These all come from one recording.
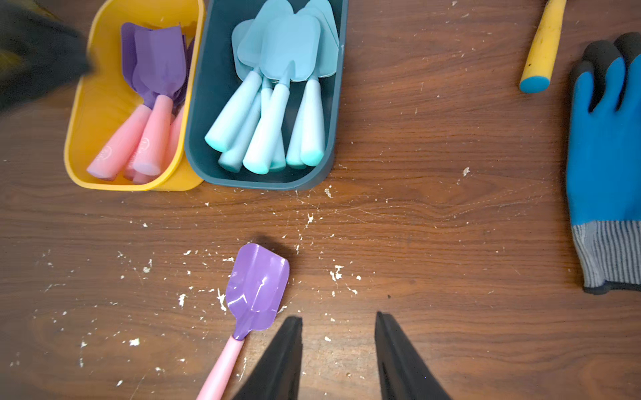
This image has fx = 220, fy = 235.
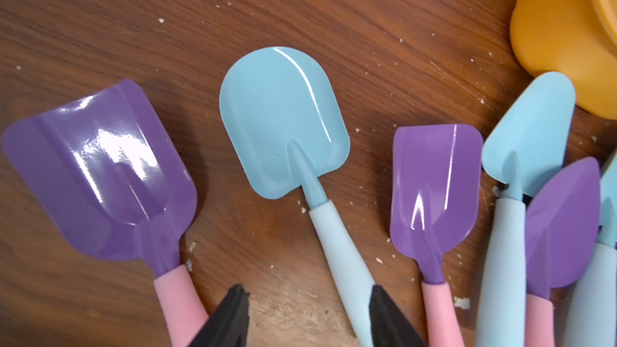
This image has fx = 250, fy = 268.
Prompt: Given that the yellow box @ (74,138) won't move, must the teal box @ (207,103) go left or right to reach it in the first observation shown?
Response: left

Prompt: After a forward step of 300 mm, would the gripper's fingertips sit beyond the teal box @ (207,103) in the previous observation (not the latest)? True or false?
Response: true

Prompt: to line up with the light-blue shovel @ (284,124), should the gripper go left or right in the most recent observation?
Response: left

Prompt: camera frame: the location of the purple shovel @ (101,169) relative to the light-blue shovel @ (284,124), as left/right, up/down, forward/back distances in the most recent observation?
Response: 99 mm left, 25 mm down and 27 mm back

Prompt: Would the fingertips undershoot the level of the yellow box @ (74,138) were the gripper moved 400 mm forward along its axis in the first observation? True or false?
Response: false

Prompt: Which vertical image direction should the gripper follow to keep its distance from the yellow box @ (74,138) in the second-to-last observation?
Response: down

